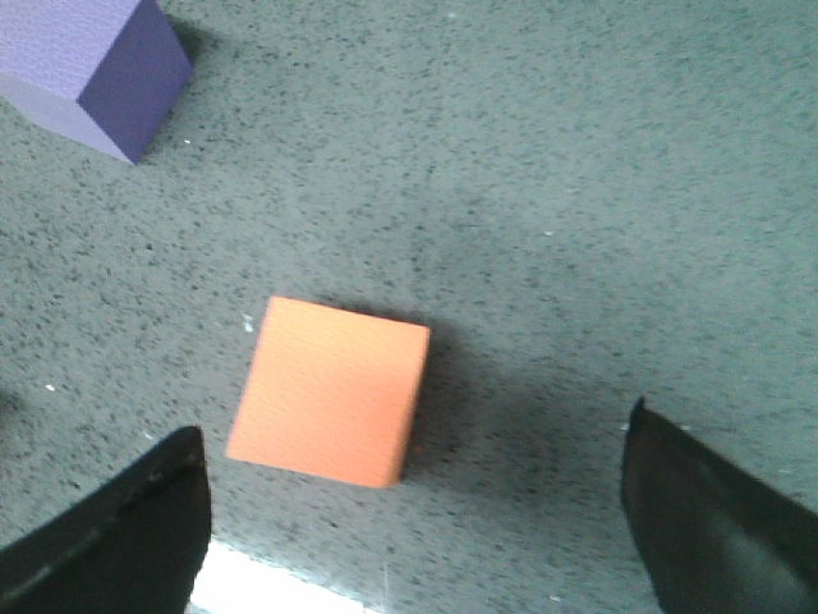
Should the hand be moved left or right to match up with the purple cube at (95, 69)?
left
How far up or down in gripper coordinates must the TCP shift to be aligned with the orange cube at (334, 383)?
3.8 centimetres down
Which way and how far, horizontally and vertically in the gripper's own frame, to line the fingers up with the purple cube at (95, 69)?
13.0 centimetres to the left and 6.5 centimetres up
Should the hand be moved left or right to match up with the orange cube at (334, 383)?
left
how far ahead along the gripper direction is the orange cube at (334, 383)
10.1 centimetres
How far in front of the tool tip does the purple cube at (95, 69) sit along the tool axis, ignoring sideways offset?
17.3 centimetres
